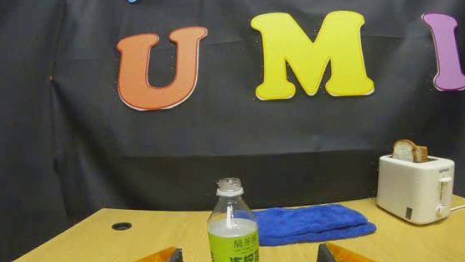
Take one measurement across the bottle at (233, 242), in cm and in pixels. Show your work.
Physical size ≈ 5.5 cm
Edge pixels: (209, 246), (258, 240)
Size in pixels = √((258 − 209)² + (246 − 240)²) = 49 px
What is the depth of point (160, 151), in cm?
71.7
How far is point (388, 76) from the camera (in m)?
0.667
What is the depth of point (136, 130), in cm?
72.2
